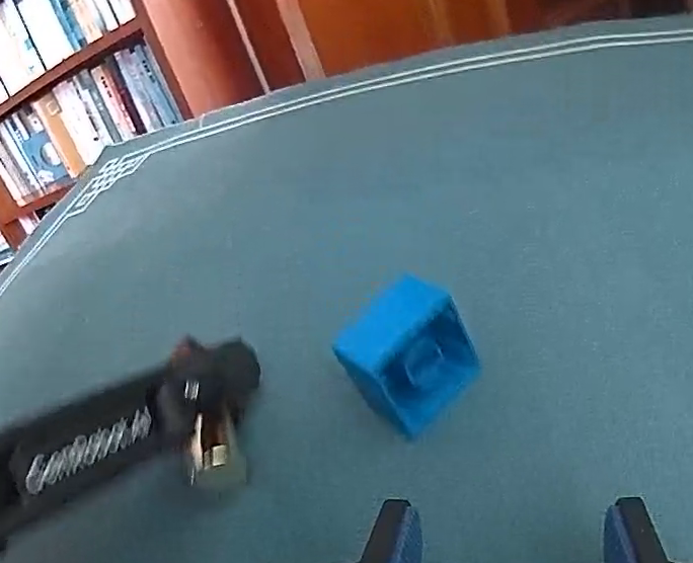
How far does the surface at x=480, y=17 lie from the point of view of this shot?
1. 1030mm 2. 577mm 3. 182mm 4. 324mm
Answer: 2
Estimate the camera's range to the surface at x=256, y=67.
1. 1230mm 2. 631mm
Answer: 1
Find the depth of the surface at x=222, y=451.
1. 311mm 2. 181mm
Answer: 2
